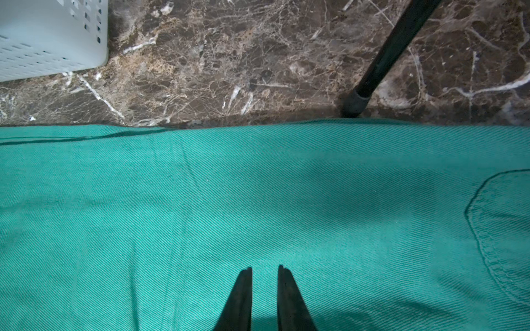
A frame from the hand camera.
Question for the scene: gripper goes 200 millimetres ahead in its facing direction — is the white perforated basket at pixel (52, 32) still beyond it? True or false?
false

Report the horizontal and vertical correction that brings the gripper in line with the white perforated basket. Roughly is fine. Don't use digits.
one hundred eighty-one millimetres to the left, then one hundred fifteen millimetres up

Where does the cloth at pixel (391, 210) sit laterally compared with the fingertips? Roughly is fine. Don't use digits.
one hundred seven millimetres to the right

